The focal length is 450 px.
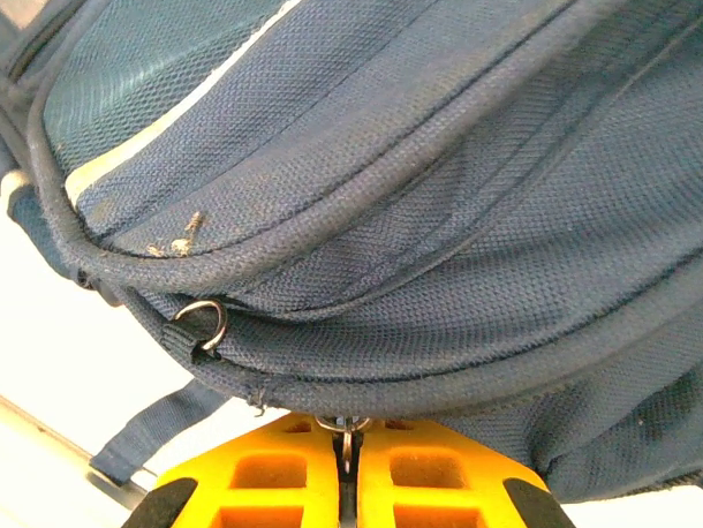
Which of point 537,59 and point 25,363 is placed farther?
point 25,363

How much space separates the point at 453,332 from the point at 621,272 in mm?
34

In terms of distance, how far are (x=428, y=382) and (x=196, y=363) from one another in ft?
0.137

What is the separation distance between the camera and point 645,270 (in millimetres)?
84

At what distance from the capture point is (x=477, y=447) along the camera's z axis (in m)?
0.072

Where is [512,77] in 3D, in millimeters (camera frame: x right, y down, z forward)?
(28, -32, 78)

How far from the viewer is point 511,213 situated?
0.288ft

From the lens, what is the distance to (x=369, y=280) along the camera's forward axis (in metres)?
0.088

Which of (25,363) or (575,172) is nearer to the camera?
(575,172)

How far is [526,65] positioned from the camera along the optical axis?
0.256 feet

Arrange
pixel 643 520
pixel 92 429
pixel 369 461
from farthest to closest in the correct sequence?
pixel 92 429 → pixel 643 520 → pixel 369 461

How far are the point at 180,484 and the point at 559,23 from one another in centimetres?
9.5

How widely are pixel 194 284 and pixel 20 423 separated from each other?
288 mm

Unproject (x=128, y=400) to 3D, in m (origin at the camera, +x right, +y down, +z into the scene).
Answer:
(-0.130, 0.080, 0.262)

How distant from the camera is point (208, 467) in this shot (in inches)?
2.61

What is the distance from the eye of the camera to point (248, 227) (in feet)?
0.266

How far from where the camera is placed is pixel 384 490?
0.060m
